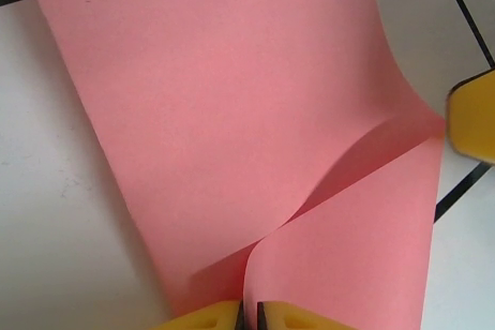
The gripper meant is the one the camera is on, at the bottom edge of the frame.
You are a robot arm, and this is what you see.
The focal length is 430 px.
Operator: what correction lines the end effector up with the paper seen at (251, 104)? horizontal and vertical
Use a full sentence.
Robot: Lining the jaws up with the paper seen at (251, 104) requires a translation of 0.0 in left and 1.5 in up.
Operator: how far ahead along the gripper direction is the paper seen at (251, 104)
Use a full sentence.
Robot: To be level with the paper seen at (251, 104), the gripper must still advance 1.3 in.
